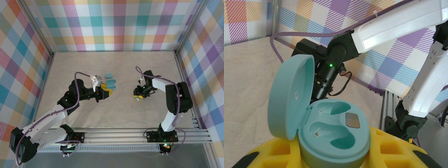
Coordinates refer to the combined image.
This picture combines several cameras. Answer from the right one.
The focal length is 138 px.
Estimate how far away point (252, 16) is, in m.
0.661
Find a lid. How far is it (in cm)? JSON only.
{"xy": [289, 101], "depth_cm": 5.7}
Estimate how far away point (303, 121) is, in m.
0.080
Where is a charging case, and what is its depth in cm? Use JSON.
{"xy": [336, 140], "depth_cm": 7.4}
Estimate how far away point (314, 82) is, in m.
0.355
